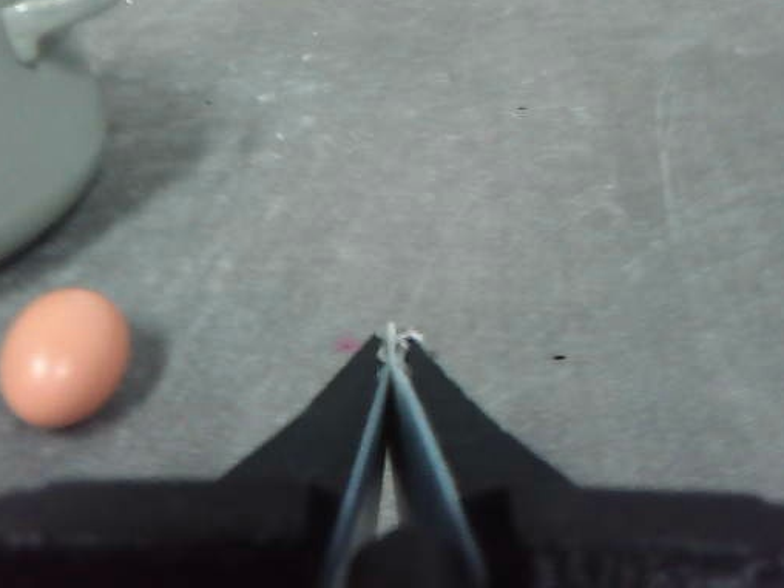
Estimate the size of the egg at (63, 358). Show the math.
Actual span: about 4.7 cm
Endpoints: (19, 314), (105, 400)
Span in the image = sqrt((105 - 19)^2 + (400 - 314)^2) = 122 px
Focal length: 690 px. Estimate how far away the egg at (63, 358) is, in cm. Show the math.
Distance from the camera = focal length * actual span / span in the image = 690 * 4.7 / 122 = 26.6 cm
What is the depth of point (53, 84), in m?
0.33
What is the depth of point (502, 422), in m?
0.26
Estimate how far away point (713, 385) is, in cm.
27.6
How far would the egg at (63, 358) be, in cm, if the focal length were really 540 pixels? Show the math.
Distance from the camera = focal length * actual span / span in the image = 540 * 4.7 / 122 = 20.8 cm
